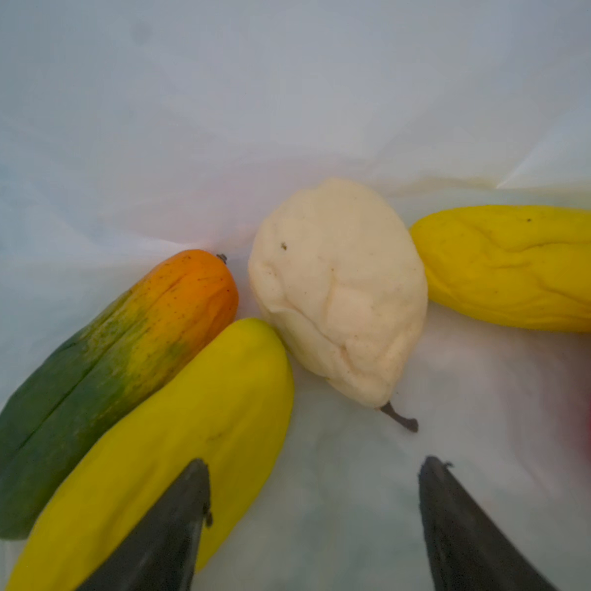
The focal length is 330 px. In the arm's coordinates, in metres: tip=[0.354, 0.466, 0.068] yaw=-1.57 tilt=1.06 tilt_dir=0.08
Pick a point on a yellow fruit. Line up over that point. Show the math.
Yellow fruit: at (543, 267)
Going straight down, the gripper lands at: (326, 487)
Offset right in the picture: about 0.089 m
Offset up in the picture: about 0.064 m
Picture right, in the arm's axes = (cos(yaw), sin(yaw)) = (cos(-1.57), sin(-1.57)) = (0.001, -1.000)
Picture up, in the arm's axes = (-sin(yaw), cos(yaw)) = (1.000, 0.001)
Move = offset right * picture right + offset up * picture up = 0.089 * (0.001, -1.000) + 0.064 * (1.000, 0.001) = (0.064, -0.089) m
Goal = tip + move = (0.354, 0.466) + (0.064, -0.089) = (0.418, 0.377) m
Length of the move = sqrt(0.064^2 + (-0.089)^2) = 0.110 m
Lined up before moving (within 0.02 m)? 0.110 >= 0.02, so no
